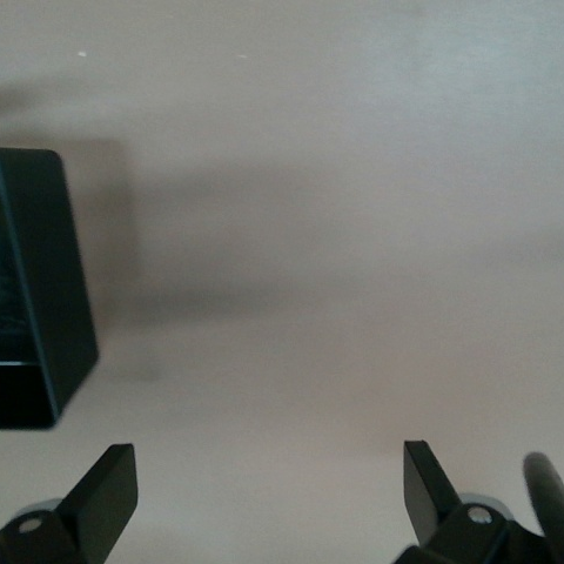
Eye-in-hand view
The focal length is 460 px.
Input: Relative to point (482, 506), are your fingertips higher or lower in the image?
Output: Higher.
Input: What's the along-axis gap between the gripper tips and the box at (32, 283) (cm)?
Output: 19.9 cm.
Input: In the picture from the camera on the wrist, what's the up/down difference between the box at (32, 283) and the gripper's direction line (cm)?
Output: Up by 3.7 cm.
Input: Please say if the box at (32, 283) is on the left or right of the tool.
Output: Left.
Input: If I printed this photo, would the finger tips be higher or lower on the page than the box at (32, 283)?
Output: Lower.
